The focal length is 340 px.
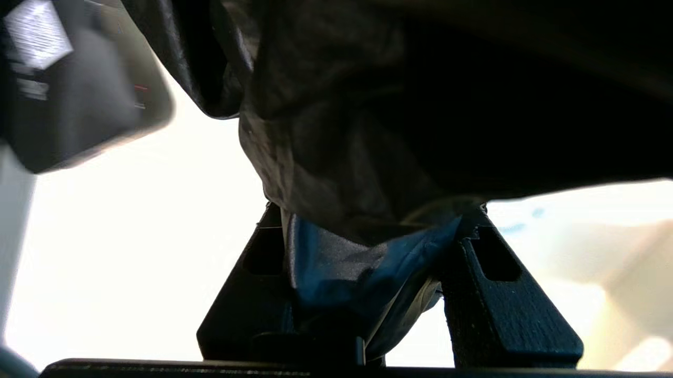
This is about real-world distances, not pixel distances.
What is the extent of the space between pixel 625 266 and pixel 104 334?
0.436 m

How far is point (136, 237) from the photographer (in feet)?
0.784

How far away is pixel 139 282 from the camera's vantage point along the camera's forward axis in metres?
0.249

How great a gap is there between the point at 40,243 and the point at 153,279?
10.2cm

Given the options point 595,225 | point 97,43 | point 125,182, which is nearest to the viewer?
point 97,43

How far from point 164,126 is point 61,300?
0.622 ft

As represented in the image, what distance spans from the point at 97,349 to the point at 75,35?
0.809ft

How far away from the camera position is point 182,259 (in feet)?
0.768

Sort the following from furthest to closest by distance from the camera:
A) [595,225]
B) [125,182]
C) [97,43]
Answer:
[595,225], [125,182], [97,43]

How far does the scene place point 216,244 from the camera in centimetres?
22.4

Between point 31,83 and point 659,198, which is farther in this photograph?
point 659,198

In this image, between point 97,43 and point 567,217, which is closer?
point 97,43

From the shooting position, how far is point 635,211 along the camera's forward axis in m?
0.273

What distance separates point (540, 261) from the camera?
301 millimetres

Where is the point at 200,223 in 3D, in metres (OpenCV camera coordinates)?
(-0.091, 0.022, 0.223)

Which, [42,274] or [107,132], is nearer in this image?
[107,132]

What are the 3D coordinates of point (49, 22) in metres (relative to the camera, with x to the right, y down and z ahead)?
(-0.152, -0.088, 0.176)

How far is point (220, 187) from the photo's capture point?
21.2cm

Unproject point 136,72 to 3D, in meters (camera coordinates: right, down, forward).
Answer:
(-0.111, -0.065, 0.184)

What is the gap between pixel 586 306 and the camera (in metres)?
0.298

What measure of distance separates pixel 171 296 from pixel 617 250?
362 millimetres

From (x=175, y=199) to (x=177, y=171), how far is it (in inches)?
0.76

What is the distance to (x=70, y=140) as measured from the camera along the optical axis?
19.0cm
